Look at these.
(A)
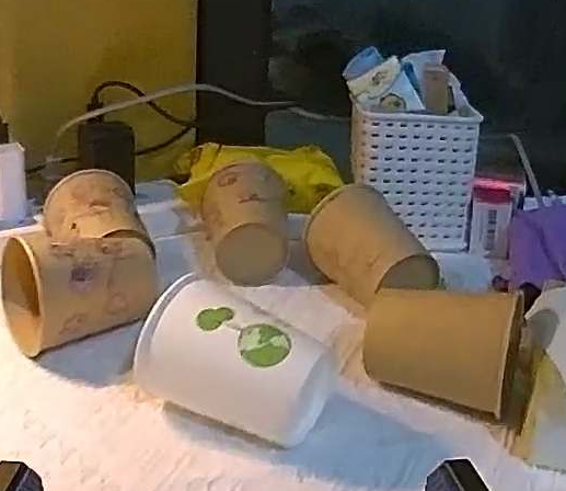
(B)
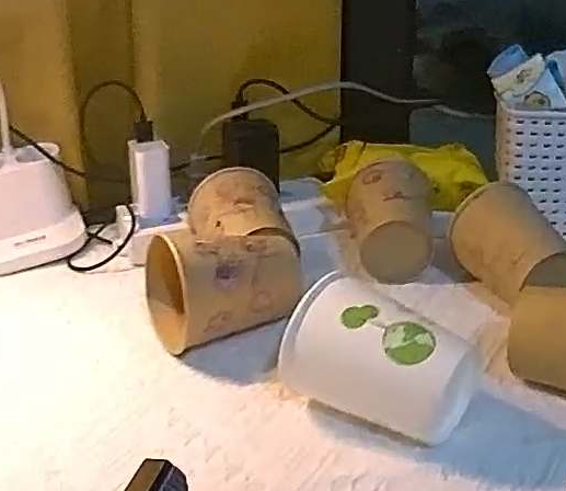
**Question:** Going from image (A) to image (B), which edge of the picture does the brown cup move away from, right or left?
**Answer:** left

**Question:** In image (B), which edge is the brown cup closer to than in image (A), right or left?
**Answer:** right

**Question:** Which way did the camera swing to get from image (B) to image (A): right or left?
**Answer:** right

